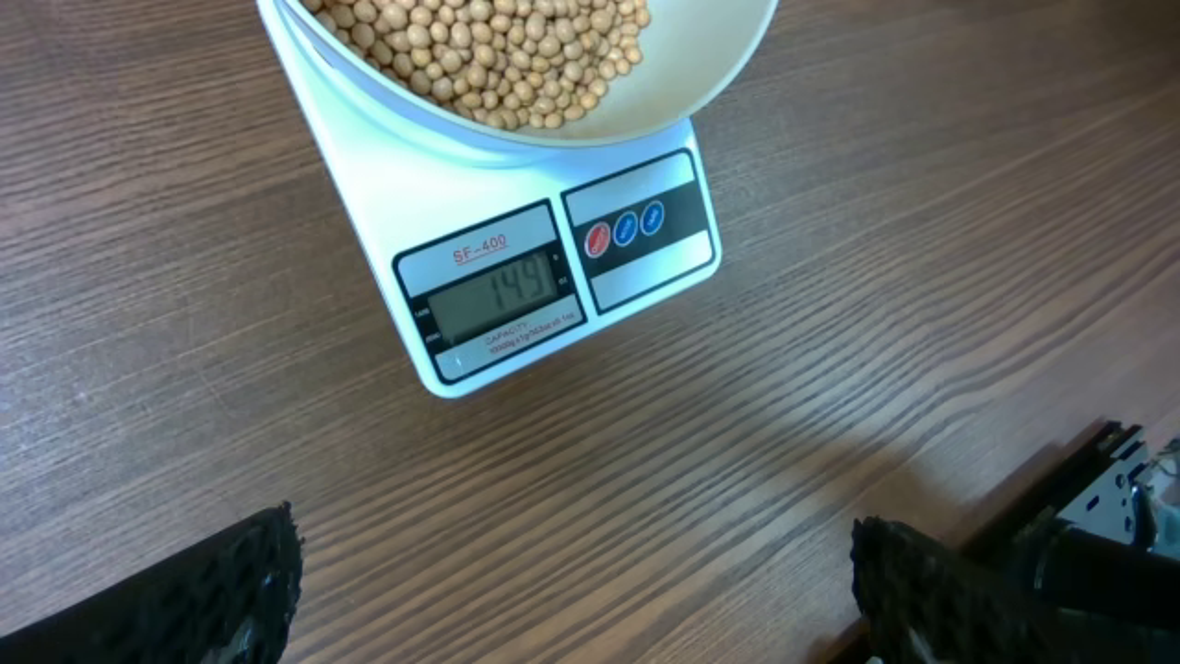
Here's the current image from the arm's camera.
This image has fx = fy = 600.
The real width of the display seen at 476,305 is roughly 21 mm.
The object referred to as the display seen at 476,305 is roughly 50 mm long.
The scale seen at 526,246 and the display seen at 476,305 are 31 mm apart.
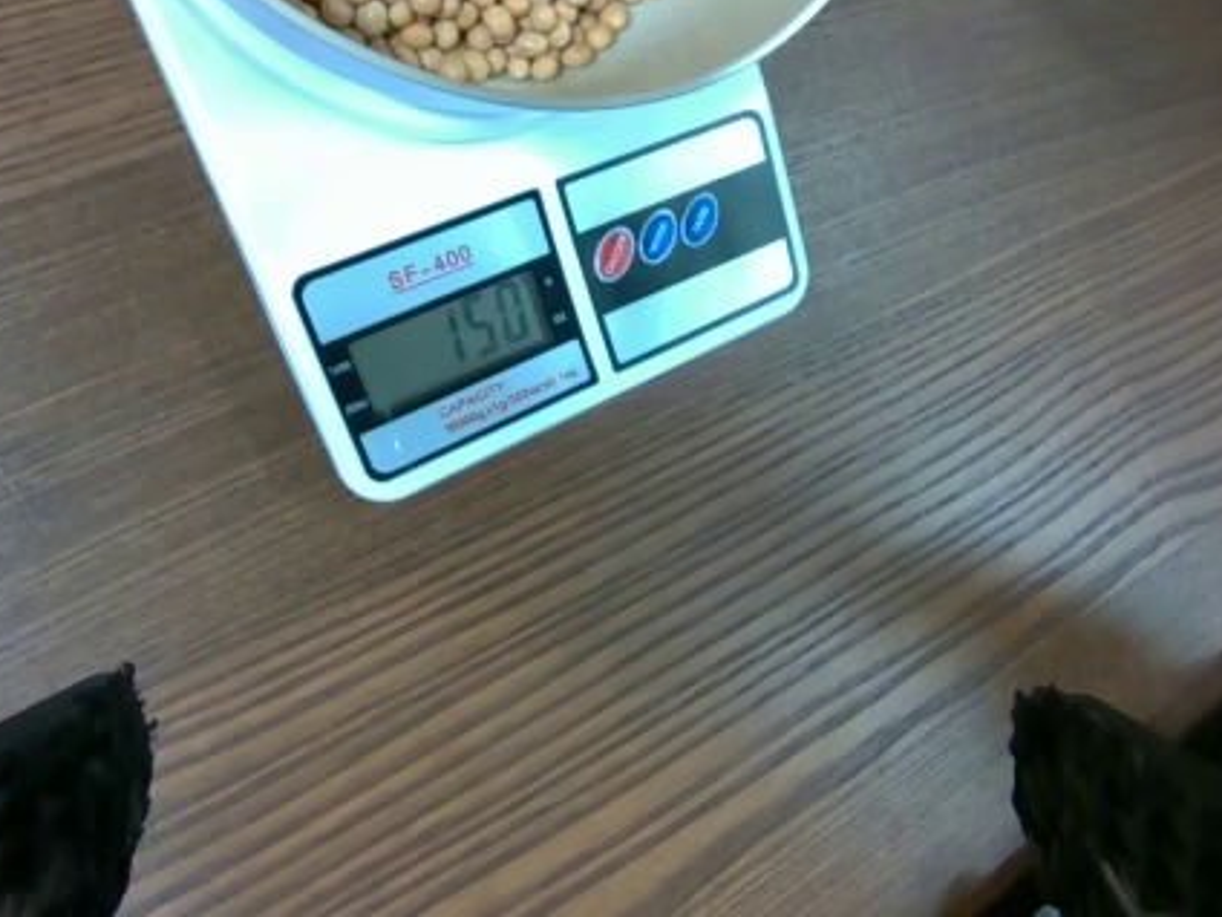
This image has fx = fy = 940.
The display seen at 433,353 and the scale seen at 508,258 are 31 mm apart.
